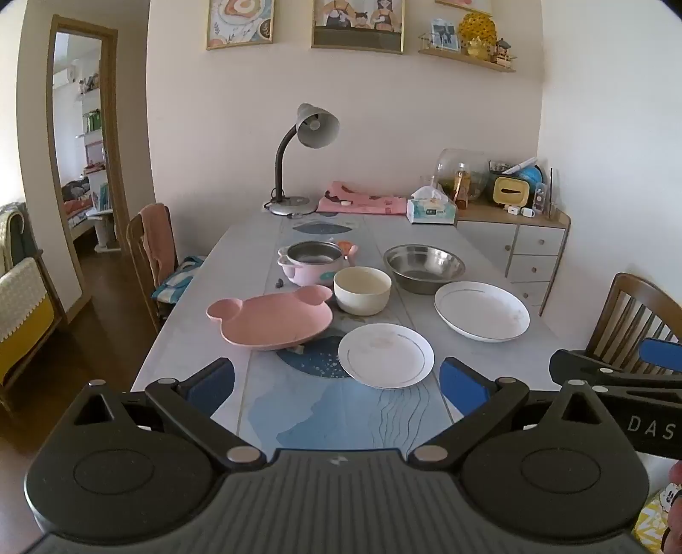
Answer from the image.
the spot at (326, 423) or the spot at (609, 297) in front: the spot at (326, 423)
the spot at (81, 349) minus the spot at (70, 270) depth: -223 millimetres
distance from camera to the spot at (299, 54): 1039 millimetres
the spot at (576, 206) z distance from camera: 1080 millimetres
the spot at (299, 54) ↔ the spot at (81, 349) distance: 1957 millimetres
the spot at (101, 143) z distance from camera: 2196 millimetres
